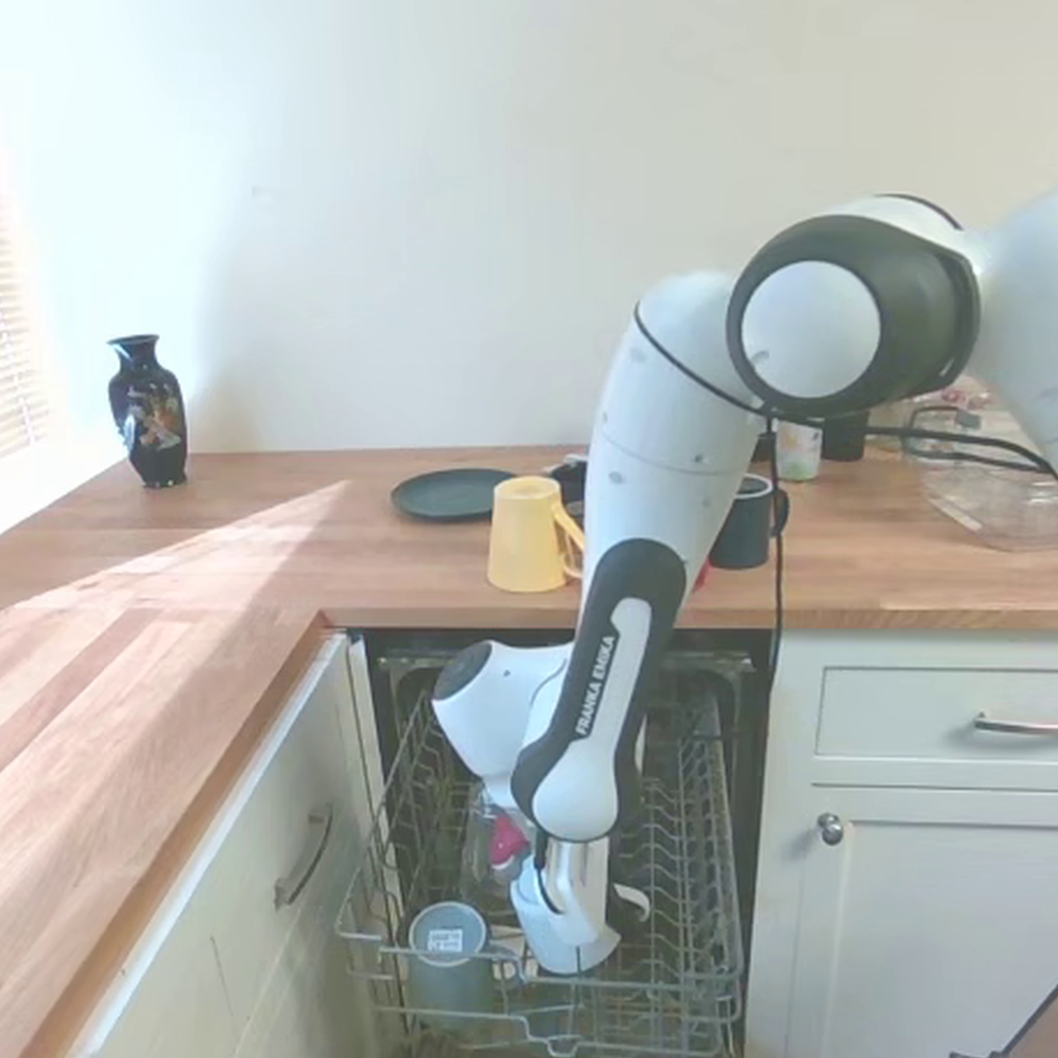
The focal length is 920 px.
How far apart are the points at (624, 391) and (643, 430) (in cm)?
3.1
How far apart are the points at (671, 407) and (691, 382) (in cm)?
2.1
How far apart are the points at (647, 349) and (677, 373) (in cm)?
2.8
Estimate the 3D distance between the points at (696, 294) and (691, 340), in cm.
3.0
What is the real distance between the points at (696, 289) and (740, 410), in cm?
8.1
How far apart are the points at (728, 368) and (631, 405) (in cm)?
6.8
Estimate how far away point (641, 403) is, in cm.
60.6
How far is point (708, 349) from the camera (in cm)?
57.5
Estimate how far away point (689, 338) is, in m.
0.58
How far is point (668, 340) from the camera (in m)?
0.58
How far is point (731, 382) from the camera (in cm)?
58.1
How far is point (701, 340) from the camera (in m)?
0.57
